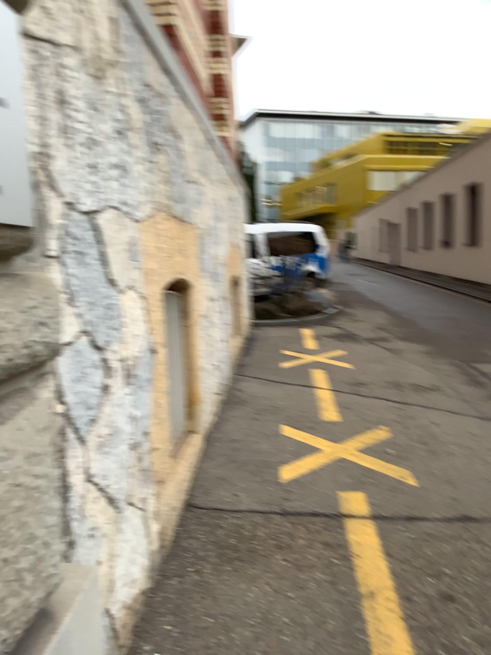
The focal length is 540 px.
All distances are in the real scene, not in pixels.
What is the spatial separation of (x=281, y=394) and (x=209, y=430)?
3.75ft

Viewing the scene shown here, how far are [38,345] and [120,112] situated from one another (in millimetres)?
1154

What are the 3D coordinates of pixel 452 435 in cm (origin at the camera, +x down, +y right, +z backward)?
(83, 151, -392)

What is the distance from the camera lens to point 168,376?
116 inches

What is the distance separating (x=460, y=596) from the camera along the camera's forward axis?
2.16 m

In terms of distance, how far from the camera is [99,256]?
67.6 inches

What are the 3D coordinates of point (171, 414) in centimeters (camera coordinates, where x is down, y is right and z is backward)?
(50, -39, -289)

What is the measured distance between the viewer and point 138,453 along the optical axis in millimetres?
2062

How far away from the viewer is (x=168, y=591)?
220 centimetres

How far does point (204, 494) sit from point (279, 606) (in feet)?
3.32

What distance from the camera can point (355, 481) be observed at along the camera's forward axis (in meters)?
3.23

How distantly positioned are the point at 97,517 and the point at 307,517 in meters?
1.47

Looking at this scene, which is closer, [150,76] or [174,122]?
[150,76]

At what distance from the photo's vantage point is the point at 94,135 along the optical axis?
168 cm

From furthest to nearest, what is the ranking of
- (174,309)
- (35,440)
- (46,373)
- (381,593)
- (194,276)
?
1. (194,276)
2. (174,309)
3. (381,593)
4. (46,373)
5. (35,440)

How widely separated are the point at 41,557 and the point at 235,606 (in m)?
1.32

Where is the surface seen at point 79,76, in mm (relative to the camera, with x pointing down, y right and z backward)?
(-699, -474, -1550)

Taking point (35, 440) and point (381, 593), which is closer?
point (35, 440)

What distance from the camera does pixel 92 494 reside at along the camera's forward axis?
63.0 inches

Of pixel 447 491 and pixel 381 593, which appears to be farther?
pixel 447 491

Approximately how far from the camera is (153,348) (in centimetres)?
241

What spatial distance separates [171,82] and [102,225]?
4.94ft

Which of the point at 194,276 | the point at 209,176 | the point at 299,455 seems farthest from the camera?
the point at 209,176
